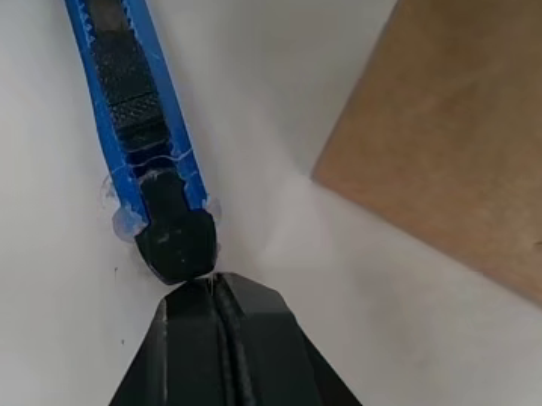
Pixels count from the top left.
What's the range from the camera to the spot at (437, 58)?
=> Maybe 75 mm.
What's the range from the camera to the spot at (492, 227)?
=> Maybe 97 mm.
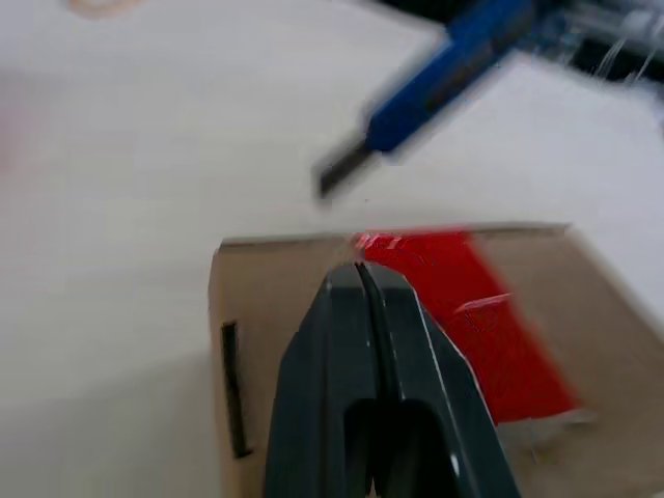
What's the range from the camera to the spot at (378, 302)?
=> Maybe 72 mm.
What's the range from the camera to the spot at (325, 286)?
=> Maybe 76 mm.
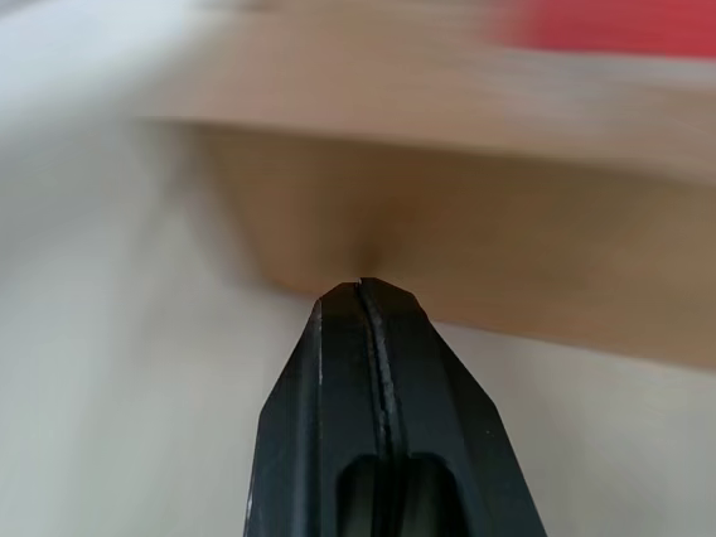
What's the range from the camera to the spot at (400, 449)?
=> Maybe 58 mm.
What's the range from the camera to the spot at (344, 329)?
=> Maybe 72 mm.
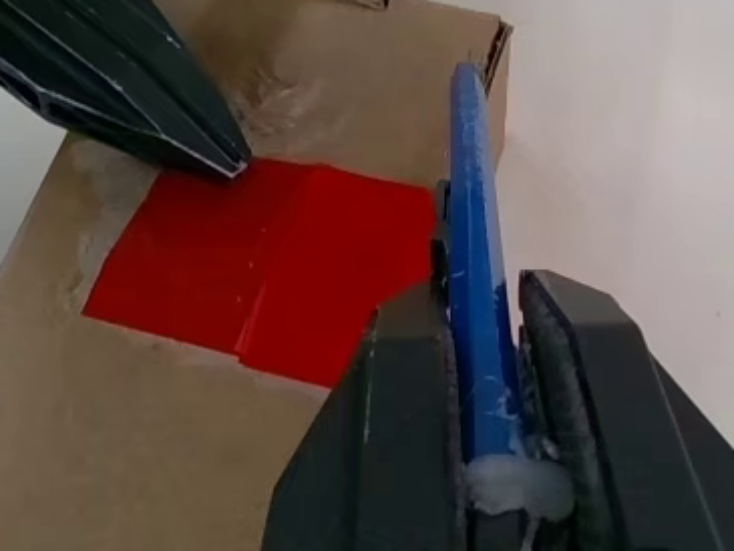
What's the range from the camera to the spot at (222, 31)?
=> Maybe 182 mm.
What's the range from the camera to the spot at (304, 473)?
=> Maybe 65 mm.
